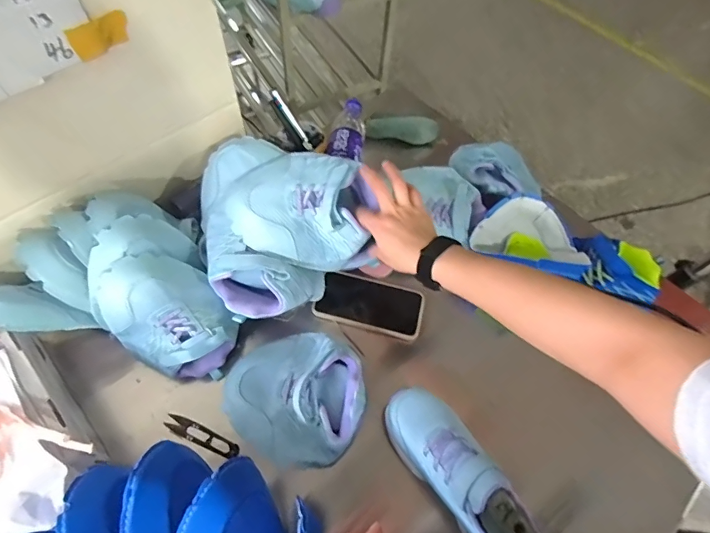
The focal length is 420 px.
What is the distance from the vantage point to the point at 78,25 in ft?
1.382

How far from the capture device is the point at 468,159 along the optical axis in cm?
73.4

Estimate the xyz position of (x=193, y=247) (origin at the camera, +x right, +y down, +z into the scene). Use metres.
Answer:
(-0.226, -0.027, 0.586)

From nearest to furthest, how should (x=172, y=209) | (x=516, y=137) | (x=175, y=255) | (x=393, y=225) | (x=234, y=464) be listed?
(x=234, y=464), (x=393, y=225), (x=175, y=255), (x=172, y=209), (x=516, y=137)

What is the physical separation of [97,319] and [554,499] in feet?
2.086

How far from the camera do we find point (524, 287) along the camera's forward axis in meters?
0.400

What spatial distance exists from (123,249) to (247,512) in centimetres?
32.9

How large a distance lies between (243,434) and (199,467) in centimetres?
10.9

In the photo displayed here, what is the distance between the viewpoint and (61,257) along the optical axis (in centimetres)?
49.5

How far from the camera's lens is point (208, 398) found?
22.67 inches

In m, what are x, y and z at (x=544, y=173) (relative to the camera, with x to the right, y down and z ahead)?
(0.859, -0.423, 1.905)

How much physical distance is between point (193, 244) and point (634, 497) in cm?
65.0

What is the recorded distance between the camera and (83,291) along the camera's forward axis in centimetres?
51.3

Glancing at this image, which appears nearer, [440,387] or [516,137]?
[440,387]

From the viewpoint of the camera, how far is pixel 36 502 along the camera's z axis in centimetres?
42.6

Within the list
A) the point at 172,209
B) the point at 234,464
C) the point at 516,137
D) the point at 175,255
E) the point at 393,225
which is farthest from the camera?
the point at 516,137

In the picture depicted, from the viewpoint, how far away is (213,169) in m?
0.608

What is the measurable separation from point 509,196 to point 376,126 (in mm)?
284

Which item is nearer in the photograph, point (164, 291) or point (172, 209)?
point (164, 291)

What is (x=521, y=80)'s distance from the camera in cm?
204.0

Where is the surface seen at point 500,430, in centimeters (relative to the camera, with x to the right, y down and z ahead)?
(20.6, 23.4, 59.6)

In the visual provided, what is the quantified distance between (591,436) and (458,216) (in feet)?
1.121

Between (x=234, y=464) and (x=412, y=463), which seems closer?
(x=234, y=464)
